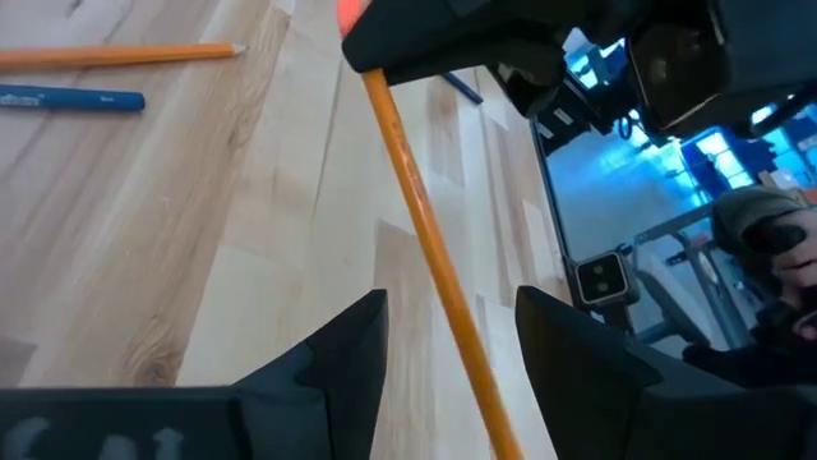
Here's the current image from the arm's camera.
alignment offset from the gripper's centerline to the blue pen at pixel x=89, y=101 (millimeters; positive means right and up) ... [-149, 49]
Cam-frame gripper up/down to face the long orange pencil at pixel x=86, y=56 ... up
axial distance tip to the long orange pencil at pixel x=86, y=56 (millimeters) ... 101
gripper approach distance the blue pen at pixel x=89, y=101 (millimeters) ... 87
